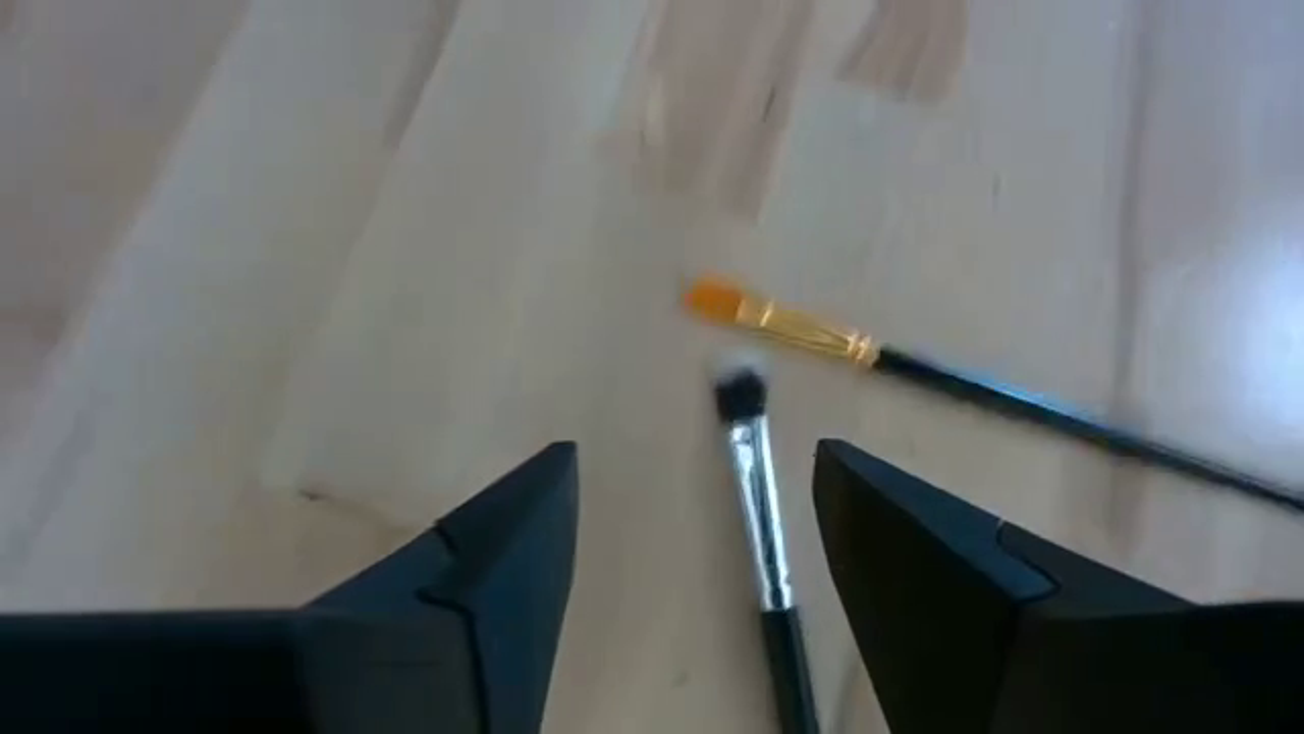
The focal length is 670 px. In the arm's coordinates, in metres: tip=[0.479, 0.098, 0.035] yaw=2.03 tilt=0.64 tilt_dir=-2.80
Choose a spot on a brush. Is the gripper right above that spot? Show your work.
Brush: pixel (730, 306)
Going straight down, the gripper lands at: (681, 493)
Error right in the image ≈ 0.011 m
Error up in the image ≈ 0.043 m
Image right, in the arm's axes = (cos(yaw), sin(yaw)) = (cos(2.03), sin(2.03)) = (-0.443, 0.896)
Image up, in the arm's axes = (-sin(yaw), cos(yaw)) = (-0.896, -0.443)
Move = error right × image right + error up × image up = 0.011 × (-0.443, 0.896) + 0.043 × (-0.896, -0.443) = (-0.043, -0.009) m
Target = tip + move = (0.479, 0.098) + (-0.043, -0.009) = (0.436, 0.089) m
Distance to move = √((-0.043)² + (-0.009)²) = 0.044 m
Lined up (within 0.02 m)? 0.044 ≥ 0.02, so no
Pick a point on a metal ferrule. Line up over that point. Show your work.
Metal ferrule: pixel (748, 431)
Going straight down, the gripper lands at: (681, 493)
Error right in the image ≈ 0.016 m
Error up in the image ≈ 0.013 m
Image right, in the arm's axes = (cos(yaw), sin(yaw)) = (cos(2.03), sin(2.03)) = (-0.443, 0.896)
Image up, in the arm's axes = (-sin(yaw), cos(yaw)) = (-0.896, -0.443)
Move = error right × image right + error up × image up = 0.016 × (-0.443, 0.896) + 0.013 × (-0.896, -0.443) = (-0.019, 0.009) m
Target = tip + move = (0.479, 0.098) + (-0.019, 0.009) = (0.460, 0.107) m
Distance to move = √((-0.019)² + 0.009²) = 0.021 m
Lined up before moving (within 0.02 m)? 0.021 ≥ 0.02, so no
